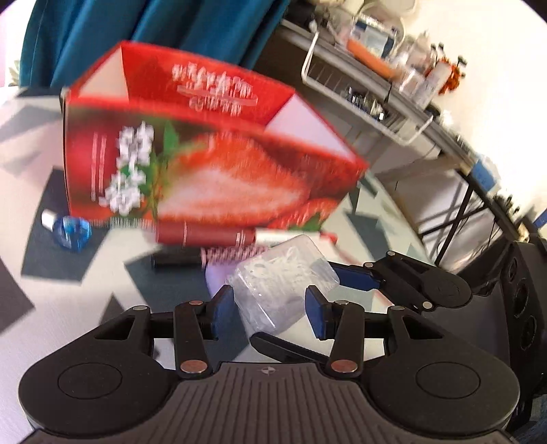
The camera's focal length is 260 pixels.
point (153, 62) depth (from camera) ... 278 millimetres
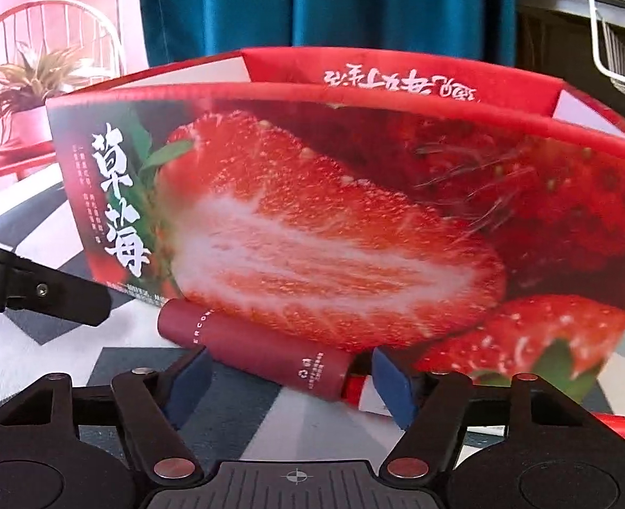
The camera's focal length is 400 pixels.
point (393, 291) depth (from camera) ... 150 millimetres
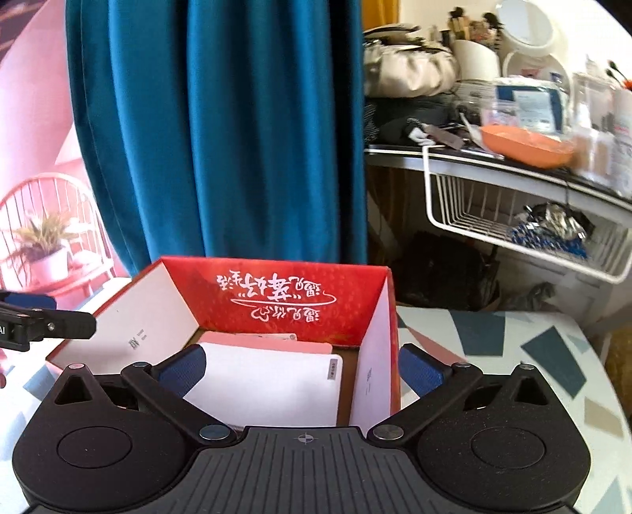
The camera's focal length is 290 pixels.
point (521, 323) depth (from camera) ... 389 millimetres
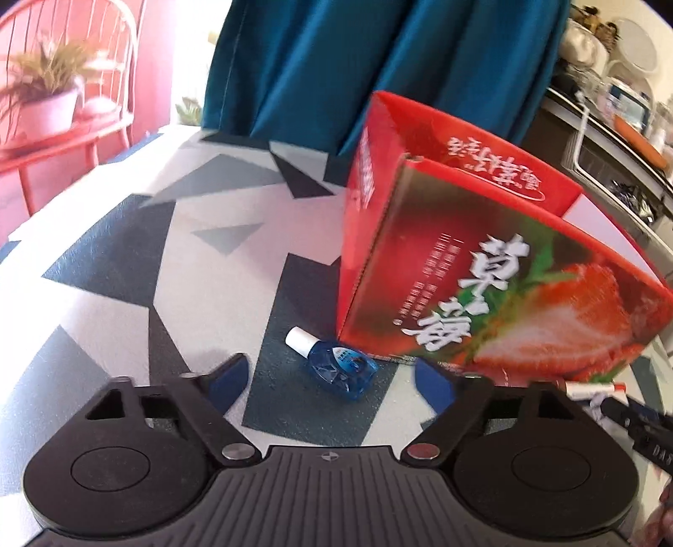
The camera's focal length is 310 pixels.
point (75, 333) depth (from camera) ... 149 millimetres
